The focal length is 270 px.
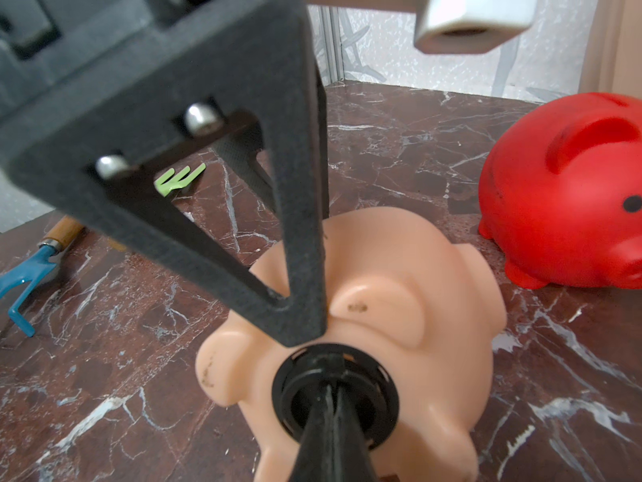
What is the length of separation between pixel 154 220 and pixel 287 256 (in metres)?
0.033

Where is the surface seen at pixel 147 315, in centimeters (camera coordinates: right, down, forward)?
(-15.1, 6.1, 24.0)

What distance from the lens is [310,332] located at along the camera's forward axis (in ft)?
0.273

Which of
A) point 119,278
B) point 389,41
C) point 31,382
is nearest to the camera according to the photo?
point 31,382

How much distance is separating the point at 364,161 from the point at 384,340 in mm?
304

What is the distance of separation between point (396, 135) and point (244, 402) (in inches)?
14.96

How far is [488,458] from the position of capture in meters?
0.129

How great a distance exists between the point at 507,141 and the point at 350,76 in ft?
1.964

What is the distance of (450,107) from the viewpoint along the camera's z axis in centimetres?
42.7

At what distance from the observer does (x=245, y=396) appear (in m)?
0.097

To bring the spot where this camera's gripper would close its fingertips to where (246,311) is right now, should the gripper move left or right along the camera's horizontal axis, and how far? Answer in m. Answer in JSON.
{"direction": "left", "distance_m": 0.025}

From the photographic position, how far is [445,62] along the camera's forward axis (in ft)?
1.623

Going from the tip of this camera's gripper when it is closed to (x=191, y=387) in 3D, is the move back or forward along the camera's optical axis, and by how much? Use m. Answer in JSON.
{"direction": "forward", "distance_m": 0.091}

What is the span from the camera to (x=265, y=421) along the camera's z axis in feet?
0.327

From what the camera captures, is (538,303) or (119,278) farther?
(119,278)

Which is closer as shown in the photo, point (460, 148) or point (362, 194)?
point (362, 194)

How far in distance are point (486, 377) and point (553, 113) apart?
0.152m

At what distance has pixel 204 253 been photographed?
72 mm

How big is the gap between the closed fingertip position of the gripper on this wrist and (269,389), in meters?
0.022

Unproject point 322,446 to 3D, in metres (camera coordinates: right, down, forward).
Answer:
(0.001, 0.048, 0.067)

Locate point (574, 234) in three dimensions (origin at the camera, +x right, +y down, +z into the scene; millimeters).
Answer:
(131, -3, 134)

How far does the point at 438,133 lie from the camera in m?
0.374

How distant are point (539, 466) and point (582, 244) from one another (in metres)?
0.104

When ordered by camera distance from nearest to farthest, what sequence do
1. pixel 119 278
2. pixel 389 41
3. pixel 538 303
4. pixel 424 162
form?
pixel 538 303 → pixel 119 278 → pixel 424 162 → pixel 389 41

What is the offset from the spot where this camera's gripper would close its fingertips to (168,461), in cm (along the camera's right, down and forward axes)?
(-9.1, 6.6, 6.2)

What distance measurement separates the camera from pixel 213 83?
4.9 cm

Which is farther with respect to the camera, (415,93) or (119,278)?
(415,93)
